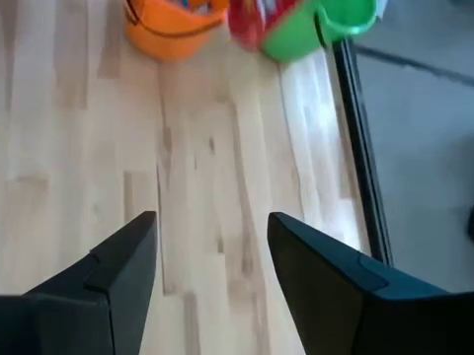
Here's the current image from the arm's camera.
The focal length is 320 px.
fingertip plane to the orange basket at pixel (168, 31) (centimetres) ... 29.7
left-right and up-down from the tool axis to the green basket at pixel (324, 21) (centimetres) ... right 16.0, then up 9.9
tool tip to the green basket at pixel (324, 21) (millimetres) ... 408
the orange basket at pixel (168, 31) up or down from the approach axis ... up
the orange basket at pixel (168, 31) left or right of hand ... left
